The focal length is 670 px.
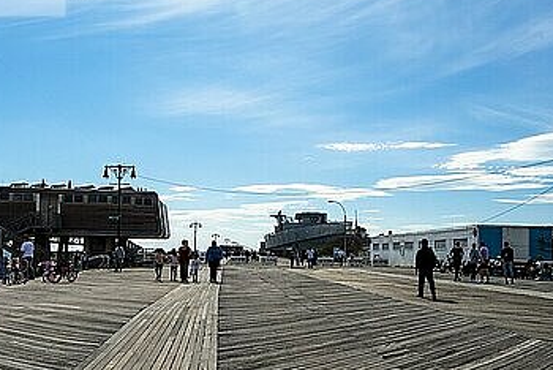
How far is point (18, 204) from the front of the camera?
72.8m

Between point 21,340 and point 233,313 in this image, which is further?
point 233,313

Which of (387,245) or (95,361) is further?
(387,245)

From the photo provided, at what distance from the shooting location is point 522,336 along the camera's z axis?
34.1 ft

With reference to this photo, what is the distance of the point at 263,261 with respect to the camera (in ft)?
259

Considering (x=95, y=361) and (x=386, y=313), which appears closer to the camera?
(x=95, y=361)

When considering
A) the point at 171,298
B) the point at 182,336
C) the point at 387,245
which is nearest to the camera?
the point at 182,336

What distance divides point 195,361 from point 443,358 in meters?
3.24

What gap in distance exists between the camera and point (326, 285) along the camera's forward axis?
2376 cm

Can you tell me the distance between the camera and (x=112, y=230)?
72.4 meters

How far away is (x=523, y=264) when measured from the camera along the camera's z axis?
3664 centimetres

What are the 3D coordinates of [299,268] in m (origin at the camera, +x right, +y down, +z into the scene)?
(1.82, 6.57, 52.65)

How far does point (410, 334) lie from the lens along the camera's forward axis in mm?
10503

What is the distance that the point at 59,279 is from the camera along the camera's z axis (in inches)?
1037

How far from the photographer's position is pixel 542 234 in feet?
154

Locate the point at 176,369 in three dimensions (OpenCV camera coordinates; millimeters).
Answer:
(-1224, 2252, 8147)

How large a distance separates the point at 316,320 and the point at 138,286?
39.5 feet

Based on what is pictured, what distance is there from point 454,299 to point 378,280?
37.7 feet

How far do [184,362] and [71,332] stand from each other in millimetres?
2851

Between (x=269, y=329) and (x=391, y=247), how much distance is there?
5578 centimetres

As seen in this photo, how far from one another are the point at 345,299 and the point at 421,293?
7.82ft

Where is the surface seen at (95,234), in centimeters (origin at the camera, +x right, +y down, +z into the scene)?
(-1925, 536, 7211)

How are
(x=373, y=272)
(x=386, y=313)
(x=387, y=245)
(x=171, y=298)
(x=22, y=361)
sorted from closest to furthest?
(x=22, y=361) < (x=386, y=313) < (x=171, y=298) < (x=373, y=272) < (x=387, y=245)
